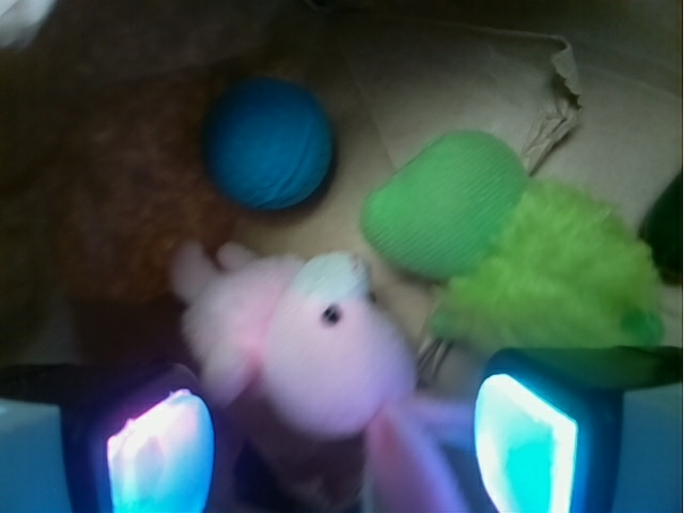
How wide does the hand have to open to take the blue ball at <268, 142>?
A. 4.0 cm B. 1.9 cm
A.
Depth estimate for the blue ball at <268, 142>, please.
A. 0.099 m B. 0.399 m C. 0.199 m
A.
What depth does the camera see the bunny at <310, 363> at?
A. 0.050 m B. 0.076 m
B.
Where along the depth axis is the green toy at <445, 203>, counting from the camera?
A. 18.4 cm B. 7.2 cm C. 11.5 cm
B.
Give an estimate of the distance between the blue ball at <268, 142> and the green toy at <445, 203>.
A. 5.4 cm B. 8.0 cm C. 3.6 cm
A.
